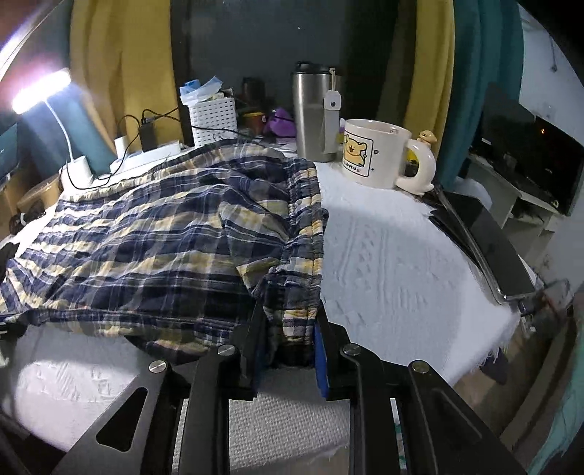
true distance the point at (195, 160) to the point at (157, 99) (cm): 35.8
extra camera distance the point at (176, 139) compared to the point at (256, 286) (cm): 35.3
farther target (the point at (331, 421), the point at (165, 257)): point at (165, 257)
camera-to-point at (195, 160) distance (cm): 22.5
